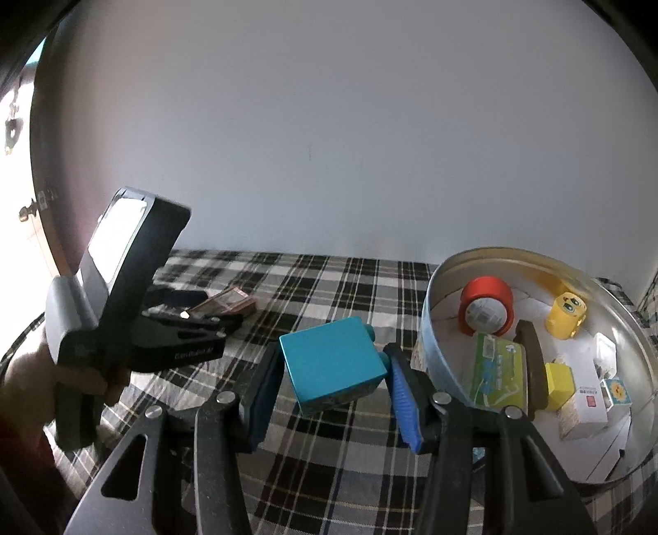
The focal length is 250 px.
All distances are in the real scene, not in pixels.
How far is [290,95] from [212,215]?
0.209 metres

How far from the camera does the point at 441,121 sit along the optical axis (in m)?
0.225

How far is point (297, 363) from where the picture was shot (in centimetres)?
8.7

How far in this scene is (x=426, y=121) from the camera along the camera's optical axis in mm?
230

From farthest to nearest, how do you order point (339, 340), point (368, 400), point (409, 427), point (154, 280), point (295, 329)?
point (154, 280) > point (295, 329) > point (368, 400) > point (339, 340) > point (409, 427)

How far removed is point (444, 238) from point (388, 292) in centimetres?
11.3

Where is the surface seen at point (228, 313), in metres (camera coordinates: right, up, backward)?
(-0.099, -0.030, -0.226)

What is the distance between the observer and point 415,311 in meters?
0.247

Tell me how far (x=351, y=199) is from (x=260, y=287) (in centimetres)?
15.3

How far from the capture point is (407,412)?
2.89 inches

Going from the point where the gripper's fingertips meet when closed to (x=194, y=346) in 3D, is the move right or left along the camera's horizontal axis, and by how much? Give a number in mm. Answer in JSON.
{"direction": "left", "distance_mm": 89}

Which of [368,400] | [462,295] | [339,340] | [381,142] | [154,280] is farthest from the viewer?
[154,280]

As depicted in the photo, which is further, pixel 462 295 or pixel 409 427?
pixel 462 295

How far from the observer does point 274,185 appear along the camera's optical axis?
1.012 ft

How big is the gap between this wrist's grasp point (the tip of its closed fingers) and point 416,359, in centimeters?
9.6

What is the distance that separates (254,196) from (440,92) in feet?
0.896

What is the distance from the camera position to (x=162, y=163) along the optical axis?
31.0 centimetres

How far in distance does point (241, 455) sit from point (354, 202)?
0.288 meters

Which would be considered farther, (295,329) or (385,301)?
(385,301)

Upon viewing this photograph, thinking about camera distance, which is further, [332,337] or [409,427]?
[332,337]

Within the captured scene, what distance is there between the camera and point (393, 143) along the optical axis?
25.4 centimetres

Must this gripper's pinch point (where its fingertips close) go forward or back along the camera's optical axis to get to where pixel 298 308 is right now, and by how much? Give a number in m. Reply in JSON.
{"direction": "forward", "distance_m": 0.126}

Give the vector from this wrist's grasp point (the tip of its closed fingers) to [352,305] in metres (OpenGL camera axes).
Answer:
(0.019, 0.012, -0.127)

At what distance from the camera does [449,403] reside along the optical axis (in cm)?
6.8

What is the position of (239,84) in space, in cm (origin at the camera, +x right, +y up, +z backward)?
(-11.8, 25.2, -23.3)

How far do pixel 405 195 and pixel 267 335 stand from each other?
0.731 ft

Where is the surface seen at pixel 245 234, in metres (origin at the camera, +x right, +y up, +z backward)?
(-0.129, 0.071, -0.357)
